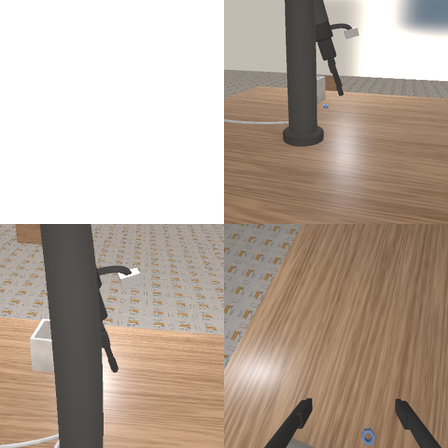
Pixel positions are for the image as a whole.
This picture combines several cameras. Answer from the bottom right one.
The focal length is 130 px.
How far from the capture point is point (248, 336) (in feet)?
0.84

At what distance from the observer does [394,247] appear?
26.1 centimetres

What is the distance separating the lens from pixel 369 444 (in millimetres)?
165

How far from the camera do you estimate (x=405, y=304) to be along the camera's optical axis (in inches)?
8.66

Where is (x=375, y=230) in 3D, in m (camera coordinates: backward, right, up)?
(-0.283, 0.089, 0.234)

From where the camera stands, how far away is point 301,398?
20.8 cm

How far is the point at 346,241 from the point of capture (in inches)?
11.34

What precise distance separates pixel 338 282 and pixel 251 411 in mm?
258

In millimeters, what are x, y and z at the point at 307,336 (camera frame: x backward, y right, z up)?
(-237, -48, -2)

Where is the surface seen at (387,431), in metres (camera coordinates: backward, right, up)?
(-0.171, 0.072, -0.134)

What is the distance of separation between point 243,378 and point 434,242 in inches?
17.45

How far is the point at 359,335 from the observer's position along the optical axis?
22.0 centimetres

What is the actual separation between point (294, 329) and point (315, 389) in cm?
10.9

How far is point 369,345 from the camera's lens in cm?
21.1

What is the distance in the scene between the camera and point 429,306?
211 millimetres
